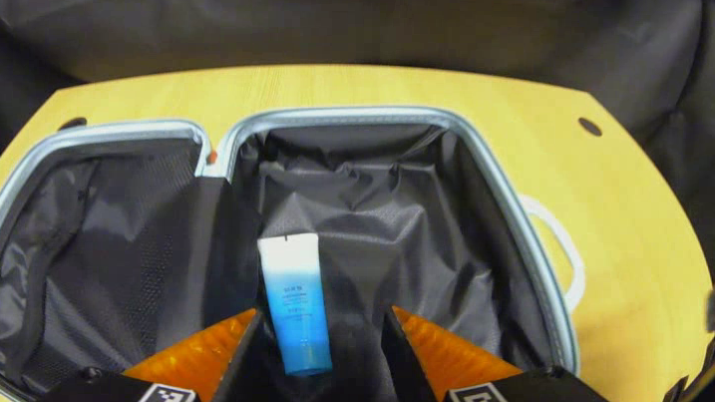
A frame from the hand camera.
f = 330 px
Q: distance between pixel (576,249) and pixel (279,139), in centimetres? Roughly 33.3 cm in a straight line.
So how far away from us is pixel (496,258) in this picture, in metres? Approximately 0.217 m.
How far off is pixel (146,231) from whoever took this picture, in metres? The depth is 0.189 m.
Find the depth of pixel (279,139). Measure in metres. It's about 0.268 m away.
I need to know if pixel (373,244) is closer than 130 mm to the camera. No
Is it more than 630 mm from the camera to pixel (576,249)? No
